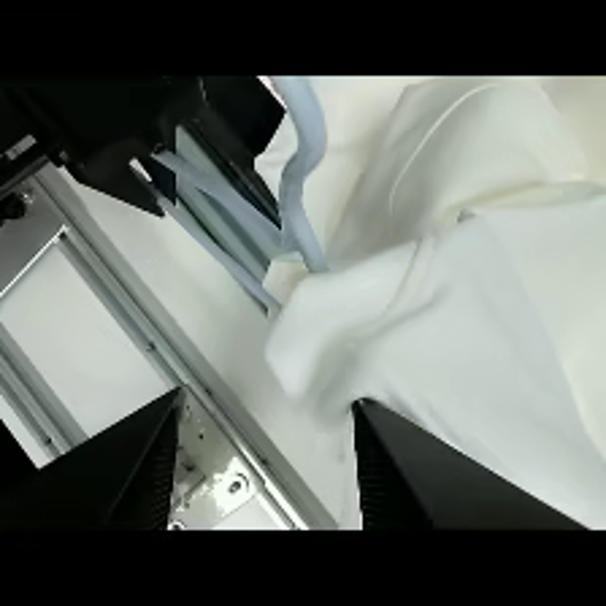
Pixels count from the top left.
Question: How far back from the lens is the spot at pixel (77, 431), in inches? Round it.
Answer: 22 inches

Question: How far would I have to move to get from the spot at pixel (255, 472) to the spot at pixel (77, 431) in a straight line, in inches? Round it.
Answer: 7 inches

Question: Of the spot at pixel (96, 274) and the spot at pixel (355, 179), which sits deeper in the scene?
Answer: the spot at pixel (96, 274)

